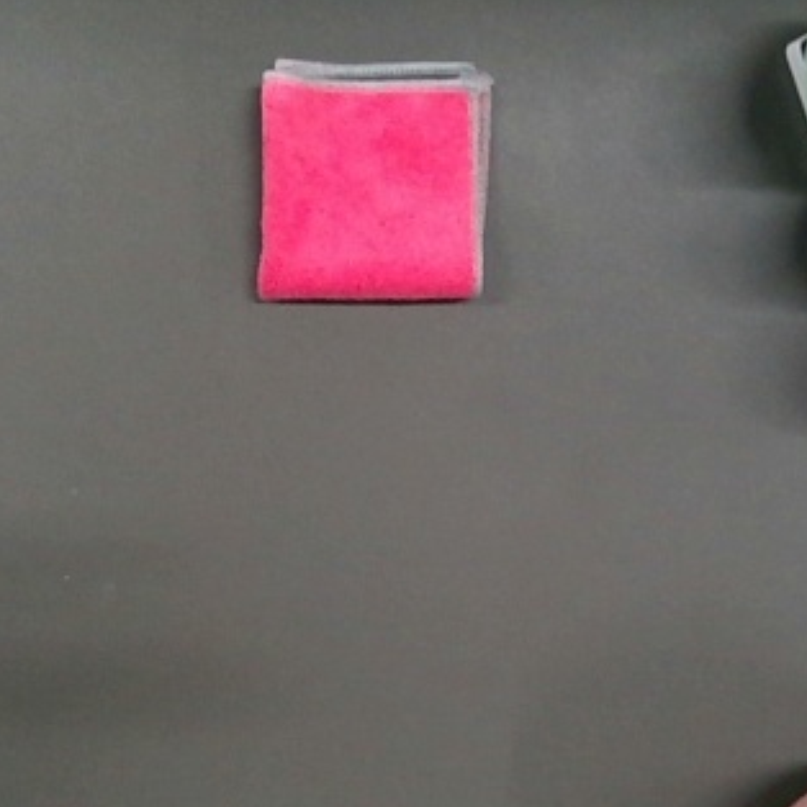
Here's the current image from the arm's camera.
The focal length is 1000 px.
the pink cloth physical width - 5 inches
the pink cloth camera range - 20 inches
